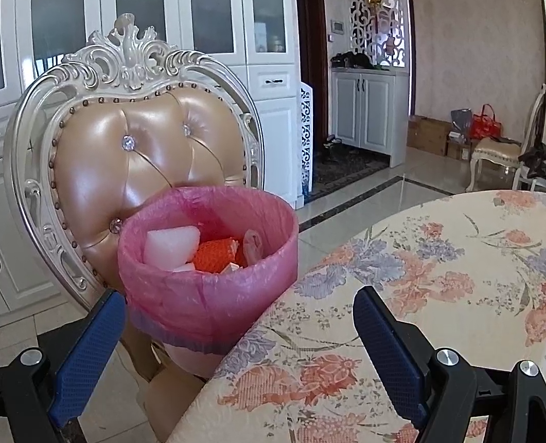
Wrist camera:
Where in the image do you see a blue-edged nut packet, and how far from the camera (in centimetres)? Not in view.
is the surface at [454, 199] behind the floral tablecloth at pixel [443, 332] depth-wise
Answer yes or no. Yes.
